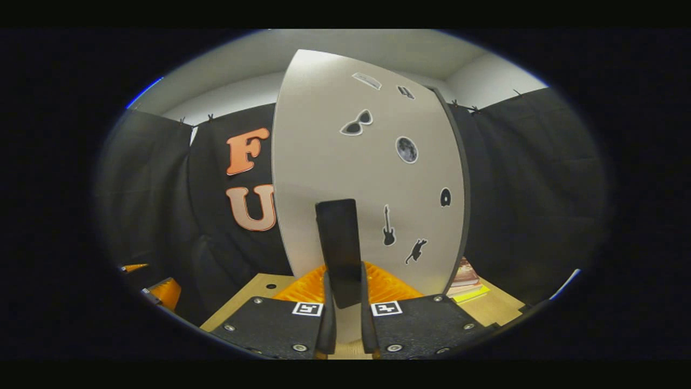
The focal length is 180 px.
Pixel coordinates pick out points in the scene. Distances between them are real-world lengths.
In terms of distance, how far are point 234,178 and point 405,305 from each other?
1.097 meters

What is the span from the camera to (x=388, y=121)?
0.210m

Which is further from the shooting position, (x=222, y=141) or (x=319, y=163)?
(x=222, y=141)

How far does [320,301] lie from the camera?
3.33 inches

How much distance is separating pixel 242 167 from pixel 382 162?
0.959 metres

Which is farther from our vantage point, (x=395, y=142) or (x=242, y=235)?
(x=242, y=235)

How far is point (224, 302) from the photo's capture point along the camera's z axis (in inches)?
25.37

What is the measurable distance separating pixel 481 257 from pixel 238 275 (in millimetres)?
1730

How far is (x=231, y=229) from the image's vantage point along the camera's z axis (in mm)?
912

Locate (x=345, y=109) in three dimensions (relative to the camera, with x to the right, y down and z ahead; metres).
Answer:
(-0.001, -0.119, 0.178)

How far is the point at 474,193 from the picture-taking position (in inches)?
35.50

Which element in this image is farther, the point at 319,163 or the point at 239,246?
the point at 239,246

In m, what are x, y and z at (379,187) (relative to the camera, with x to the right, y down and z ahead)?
(0.039, -0.015, 0.196)

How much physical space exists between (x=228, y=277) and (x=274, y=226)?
0.614m

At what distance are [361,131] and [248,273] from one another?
122.8 centimetres

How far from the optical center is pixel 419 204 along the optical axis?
0.232 m

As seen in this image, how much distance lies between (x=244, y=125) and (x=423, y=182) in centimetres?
112.0

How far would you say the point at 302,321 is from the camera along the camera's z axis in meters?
0.058

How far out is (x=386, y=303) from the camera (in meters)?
0.073

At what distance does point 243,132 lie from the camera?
2.849 ft

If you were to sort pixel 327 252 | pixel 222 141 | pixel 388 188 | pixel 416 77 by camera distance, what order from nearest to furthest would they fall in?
pixel 327 252 < pixel 388 188 < pixel 222 141 < pixel 416 77

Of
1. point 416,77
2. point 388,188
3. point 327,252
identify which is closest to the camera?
point 327,252

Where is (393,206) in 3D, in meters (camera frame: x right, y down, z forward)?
(0.058, 0.011, 0.206)
